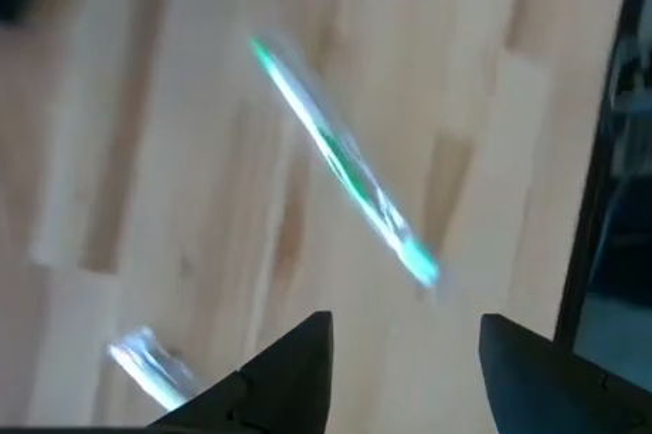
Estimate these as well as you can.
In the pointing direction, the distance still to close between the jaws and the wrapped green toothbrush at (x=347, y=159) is 20.4 cm.
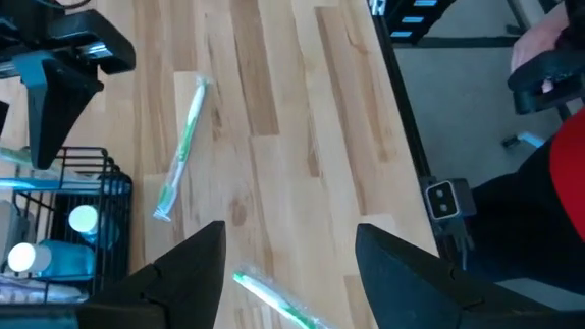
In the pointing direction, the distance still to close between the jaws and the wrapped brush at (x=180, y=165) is 28.8 cm.
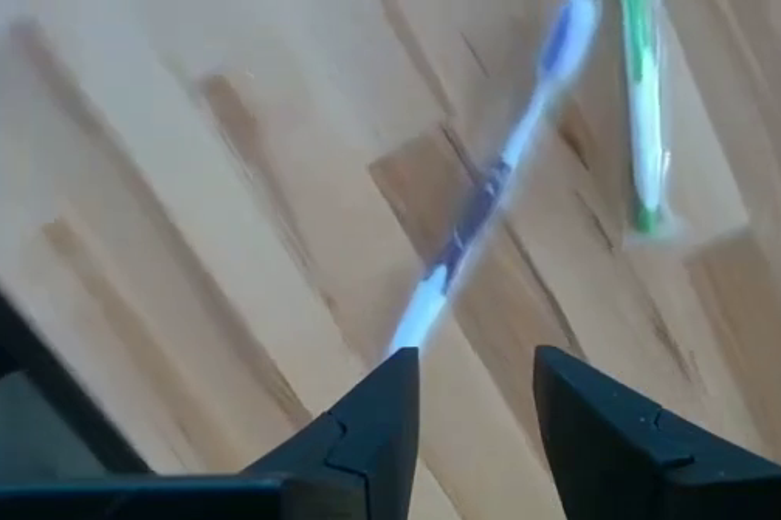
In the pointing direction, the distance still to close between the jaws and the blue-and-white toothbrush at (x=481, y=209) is 11.8 cm.
